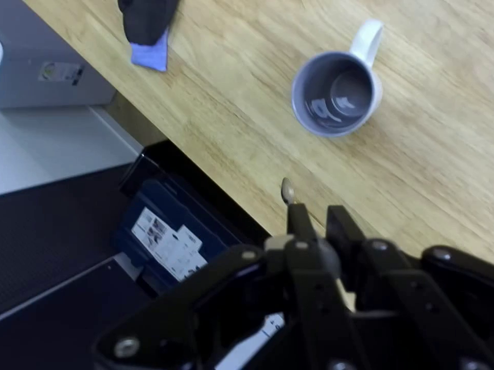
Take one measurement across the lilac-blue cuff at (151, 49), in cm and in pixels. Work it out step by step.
Physical size ≈ 5.5 cm
Opposite edges: (131, 49), (166, 50)
Size in the image = √((166 - 131)² + (50 - 49)²) = 35 px
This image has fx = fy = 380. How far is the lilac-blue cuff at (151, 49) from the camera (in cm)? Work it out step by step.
Distance = focal length · physical size / size in the image = 380 · 5.5 / 35 = 59.7 cm
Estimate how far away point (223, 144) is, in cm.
58.3
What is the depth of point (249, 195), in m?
0.585
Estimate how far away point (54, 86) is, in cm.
127.2
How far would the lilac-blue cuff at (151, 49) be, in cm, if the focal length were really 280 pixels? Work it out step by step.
Distance = focal length · physical size / size in the image = 280 · 5.5 / 35 = 44.0 cm
